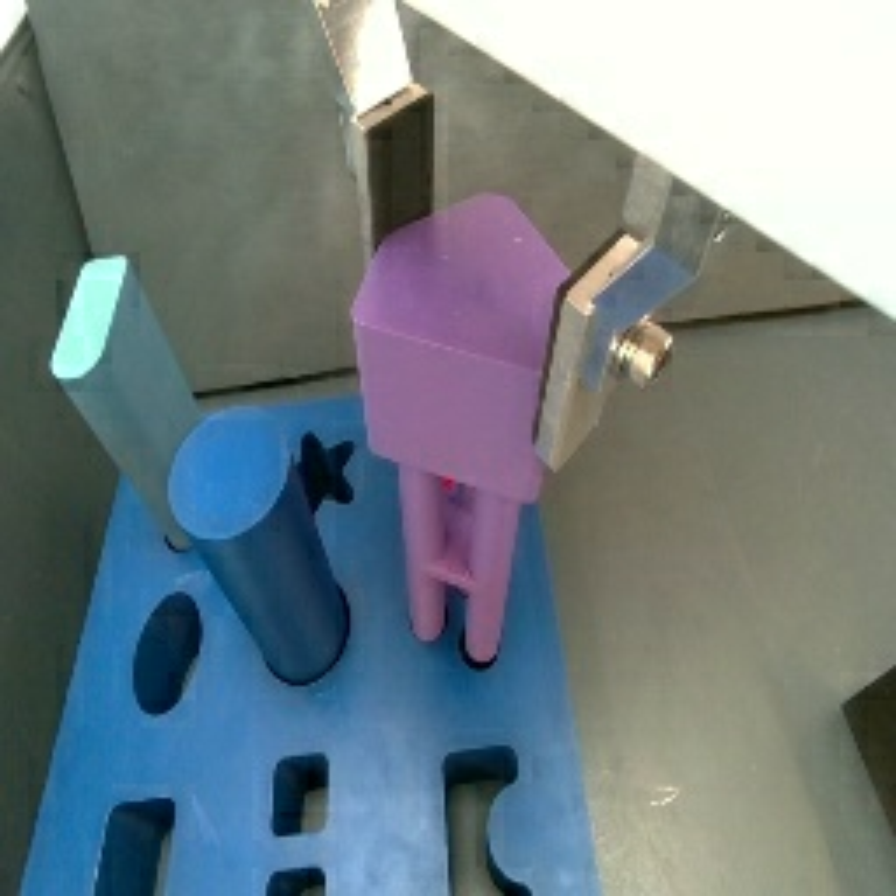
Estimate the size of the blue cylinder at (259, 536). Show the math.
Real span ~ 10.6 cm
Endpoints: (203, 424), (327, 671)
Apparent span = sqrt((327 - 203)**2 + (671 - 424)**2) = 276 px
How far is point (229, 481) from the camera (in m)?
0.18
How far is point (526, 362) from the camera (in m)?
0.15
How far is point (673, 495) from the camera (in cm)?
34.2
